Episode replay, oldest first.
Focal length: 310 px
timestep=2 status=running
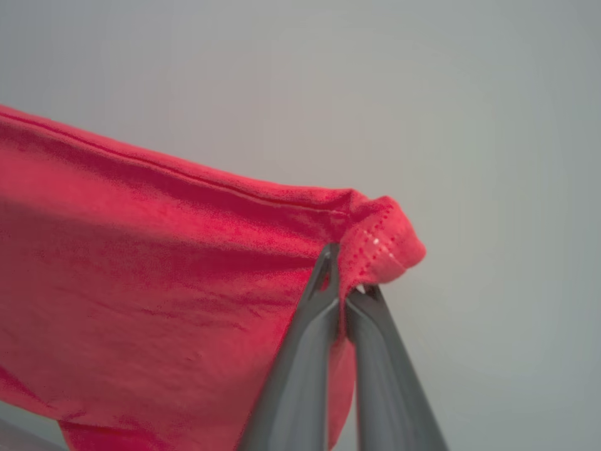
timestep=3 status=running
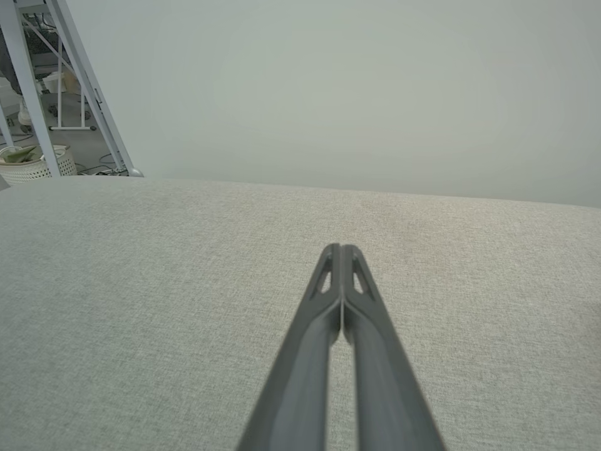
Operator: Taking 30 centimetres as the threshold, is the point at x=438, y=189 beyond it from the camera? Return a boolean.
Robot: true
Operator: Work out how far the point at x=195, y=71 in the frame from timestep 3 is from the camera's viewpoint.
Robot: 65.3 centimetres
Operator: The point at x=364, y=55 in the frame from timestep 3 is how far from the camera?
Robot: 51.5 centimetres
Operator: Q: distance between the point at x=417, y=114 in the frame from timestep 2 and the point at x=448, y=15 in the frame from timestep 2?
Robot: 8.4 centimetres
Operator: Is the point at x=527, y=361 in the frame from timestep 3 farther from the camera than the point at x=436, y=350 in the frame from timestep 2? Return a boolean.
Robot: false
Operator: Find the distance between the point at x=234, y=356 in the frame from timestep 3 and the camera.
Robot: 23.3 centimetres
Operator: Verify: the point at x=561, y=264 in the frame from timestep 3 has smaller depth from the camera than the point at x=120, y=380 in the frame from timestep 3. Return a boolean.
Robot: false
